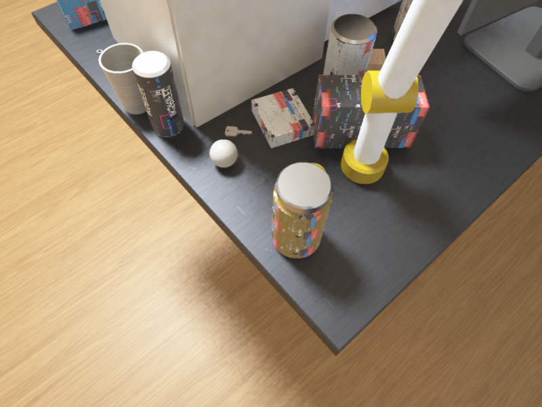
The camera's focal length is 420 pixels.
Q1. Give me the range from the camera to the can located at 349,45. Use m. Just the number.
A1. 0.662

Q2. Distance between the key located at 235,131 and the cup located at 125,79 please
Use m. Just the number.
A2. 0.185

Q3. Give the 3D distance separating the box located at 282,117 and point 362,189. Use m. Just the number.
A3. 0.173

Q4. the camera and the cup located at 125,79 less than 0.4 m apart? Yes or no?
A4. no

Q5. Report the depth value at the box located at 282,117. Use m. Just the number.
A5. 0.681

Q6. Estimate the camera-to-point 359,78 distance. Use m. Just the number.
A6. 0.635

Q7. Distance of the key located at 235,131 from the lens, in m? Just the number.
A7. 0.695

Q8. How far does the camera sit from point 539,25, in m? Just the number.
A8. 0.844

